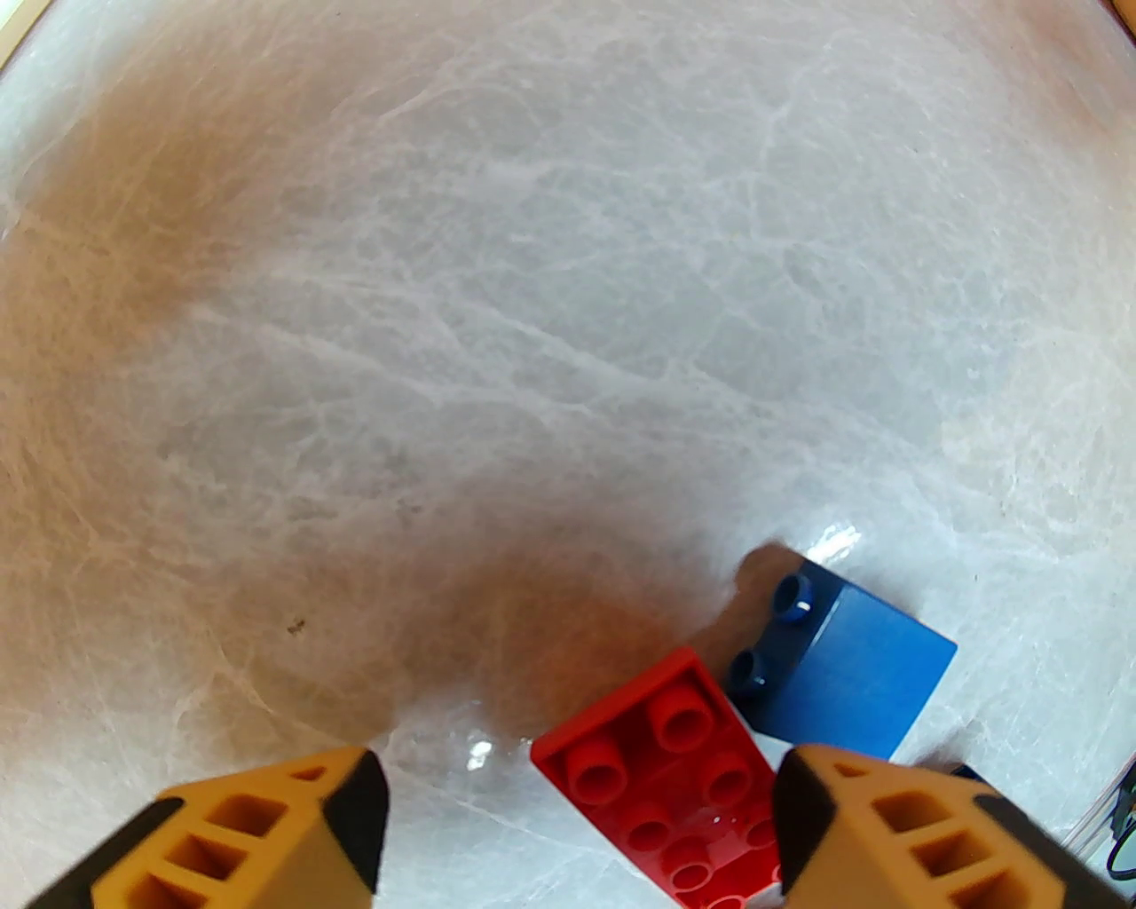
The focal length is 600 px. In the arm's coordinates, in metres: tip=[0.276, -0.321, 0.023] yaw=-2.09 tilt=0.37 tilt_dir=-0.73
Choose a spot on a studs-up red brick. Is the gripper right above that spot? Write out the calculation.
Studs-up red brick: at (675, 782)
Going straight down, the gripper lands at: (533, 742)
Error right in the image ≈ 0.024 m
Error up in the image ≈ -0.008 m
Image right, in the arm's axes = (cos(yaw), sin(yaw)) = (cos(-2.09), sin(-2.09)) = (-0.496, -0.868)
Image up, in the arm's axes = (-sin(yaw), cos(yaw)) = (0.868, -0.496)
Move = error right × image right + error up × image up = 0.024 × (-0.496, -0.868) + (-0.008) × (0.868, -0.496) = (-0.019, -0.017) m
New position = tip + move = (0.276, -0.321) + (-0.019, -0.017) = (0.257, -0.338) m
Length of the move = √((-0.019)² + (-0.017)²) = 0.025 m
Lined up (within 0.02 m)? 0.025 ≥ 0.02, so no
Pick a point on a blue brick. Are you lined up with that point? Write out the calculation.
Blue brick: at (842, 664)
Going straight down, the gripper lands at: (533, 742)
Error right in the image ≈ 0.054 m
Error up in the image ≈ 0.012 m
Image right, in the arm's axes = (cos(yaw), sin(yaw)) = (cos(-2.09), sin(-2.09)) = (-0.496, -0.868)
Image up, in the arm's axes = (-sin(yaw), cos(yaw)) = (0.868, -0.496)
Move = error right × image right + error up × image up = 0.054 × (-0.496, -0.868) + 0.012 × (0.868, -0.496) = (-0.016, -0.053) m
New position = tip + move = (0.276, -0.321) + (-0.016, -0.053) = (0.260, -0.374) m
Length of the move = √((-0.016)² + (-0.053)²) = 0.055 m
Lined up (within 0.02 m)? 0.055 ≥ 0.02, so no
